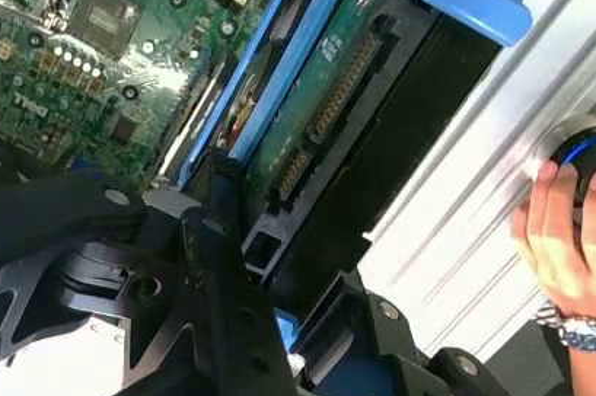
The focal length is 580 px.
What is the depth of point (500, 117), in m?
0.45
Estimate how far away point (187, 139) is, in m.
0.37
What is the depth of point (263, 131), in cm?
16.3
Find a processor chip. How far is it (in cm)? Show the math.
Location: (104, 22)
Opposite edges: (76, 6), (131, 33)
Size in pixels = √((131 - 76)² + (33 - 6)²) = 61 px
True size ≈ 4.1 cm
Distance = focal length × true size / size in pixels = 580 × 4.1 / 61 = 39.0 cm
